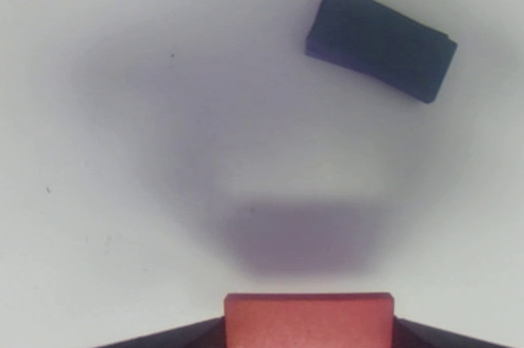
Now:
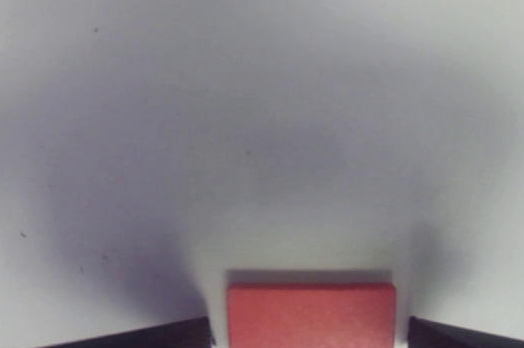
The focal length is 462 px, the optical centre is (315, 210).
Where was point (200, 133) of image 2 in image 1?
[224, 178]
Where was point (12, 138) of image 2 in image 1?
[71, 110]
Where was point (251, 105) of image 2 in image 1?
[271, 174]
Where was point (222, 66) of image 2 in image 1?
[262, 134]
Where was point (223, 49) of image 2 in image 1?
[268, 120]
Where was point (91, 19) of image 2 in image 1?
[173, 44]
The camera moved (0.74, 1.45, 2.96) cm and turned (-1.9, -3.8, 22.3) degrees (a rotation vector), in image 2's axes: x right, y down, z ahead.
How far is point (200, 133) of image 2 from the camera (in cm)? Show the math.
In image 1: (224, 178)
Lens distortion: small
With the camera's turn undone = (224, 178) rotated by (1.9, 3.8, -22.3) degrees = (246, 194)
Shift in y = 194 - 133 = 61 px
Pixels from centre = 194 - 210 = -16 px
Depth = (focal length × move down - pixels from centre × move ahead) / shift = (462 × 1.45 - (-16) × 2.96) / 61 = (669.9 - (-47.36)) / 61 = 717.26 / 61 = 11.8 cm
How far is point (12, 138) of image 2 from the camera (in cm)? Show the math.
In image 1: (71, 110)
Lens distortion: too large to triangulate
Depth by eye ≈ 11.0 cm
